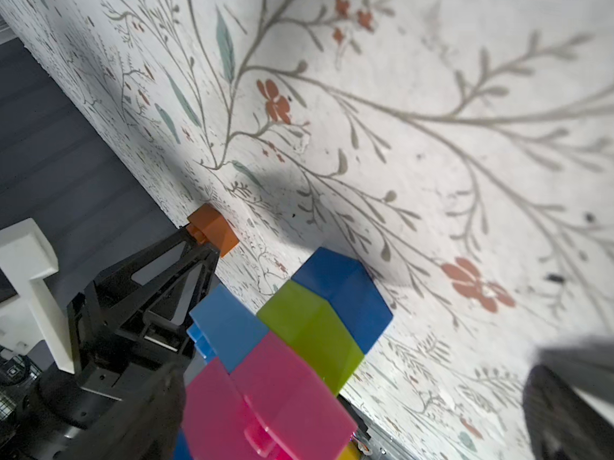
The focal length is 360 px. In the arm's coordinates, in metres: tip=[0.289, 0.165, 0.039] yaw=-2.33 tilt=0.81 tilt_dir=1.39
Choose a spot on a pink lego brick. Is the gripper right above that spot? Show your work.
Pink lego brick: at (300, 413)
Going straight down, the gripper lands at: (433, 286)
Gap right in the image ≈ -0.011 m
Gap up in the image ≈ -0.017 m
Image right, in the arm's axes = (cos(yaw), sin(yaw)) = (cos(-2.33), sin(-2.33)) = (-0.688, -0.725)
Image up, in the arm's axes = (-sin(yaw), cos(yaw)) = (0.725, -0.688)
Move = gap right × image right + gap up × image up = -0.011 × (-0.688, -0.725) + (-0.017) × (0.725, -0.688) = (-0.005, 0.020) m
Target = tip + move = (0.289, 0.165) + (-0.005, 0.020) = (0.284, 0.185) m
Distance to move = √((-0.005)² + 0.020²) = 0.021 m
Lined up (within 0.02 m)? 0.021 ≥ 0.02, so no
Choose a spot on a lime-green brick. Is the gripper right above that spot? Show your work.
Lime-green brick: at (300, 315)
Going straight down, the gripper lands at: (433, 286)
Gap right in the image ≈ -0.035 m
Gap up in the image ≈ -0.027 m
Image right, in the arm's axes = (cos(yaw), sin(yaw)) = (cos(-2.33), sin(-2.33)) = (-0.688, -0.725)
Image up, in the arm's axes = (-sin(yaw), cos(yaw)) = (0.725, -0.688)
Move = gap right × image right + gap up × image up = -0.035 × (-0.688, -0.725) + (-0.027) × (0.725, -0.688) = (0.005, 0.044) m
Target = tip + move = (0.289, 0.165) + (0.005, 0.044) = (0.294, 0.209) m
Distance to move = √(0.005² + 0.044²) = 0.044 m
Lined up (within 0.02 m)? 0.044 ≥ 0.02, so no
